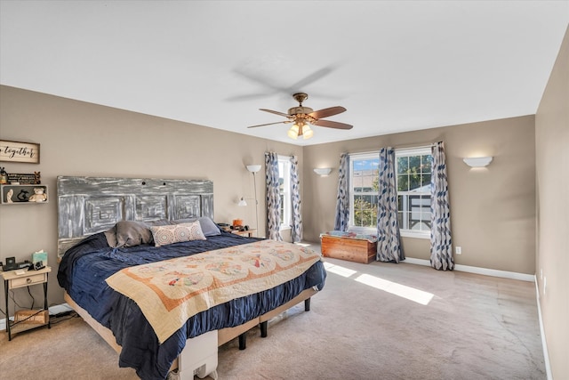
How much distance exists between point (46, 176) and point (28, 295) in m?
1.31

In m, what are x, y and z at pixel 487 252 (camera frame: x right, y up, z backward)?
(3.30, -1.01, -4.64)

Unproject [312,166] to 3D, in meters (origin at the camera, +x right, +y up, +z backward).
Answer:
(0.68, 0.56, -6.93)

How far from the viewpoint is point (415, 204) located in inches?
216

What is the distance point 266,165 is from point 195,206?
1.89 m

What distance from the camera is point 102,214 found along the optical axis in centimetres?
362

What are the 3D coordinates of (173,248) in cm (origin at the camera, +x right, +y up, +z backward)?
(-130, -69, -335)

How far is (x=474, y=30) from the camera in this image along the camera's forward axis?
6.60 ft

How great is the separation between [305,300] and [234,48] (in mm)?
2686

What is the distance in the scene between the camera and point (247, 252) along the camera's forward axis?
10.00ft

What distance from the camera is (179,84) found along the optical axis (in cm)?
298

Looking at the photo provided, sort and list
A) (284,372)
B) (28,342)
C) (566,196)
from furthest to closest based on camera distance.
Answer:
(28,342) > (284,372) > (566,196)

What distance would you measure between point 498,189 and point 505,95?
5.78ft

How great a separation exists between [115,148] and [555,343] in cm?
481

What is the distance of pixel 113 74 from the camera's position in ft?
8.95

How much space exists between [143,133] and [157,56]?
6.61 feet

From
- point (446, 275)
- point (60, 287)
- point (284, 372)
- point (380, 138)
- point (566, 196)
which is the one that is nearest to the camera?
point (566, 196)

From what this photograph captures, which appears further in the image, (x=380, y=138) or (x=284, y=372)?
(x=380, y=138)

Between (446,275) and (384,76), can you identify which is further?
(446,275)

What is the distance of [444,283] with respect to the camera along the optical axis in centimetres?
424

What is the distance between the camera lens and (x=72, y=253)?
10.3 ft

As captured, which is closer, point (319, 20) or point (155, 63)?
point (319, 20)

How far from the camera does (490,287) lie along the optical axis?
4070 mm
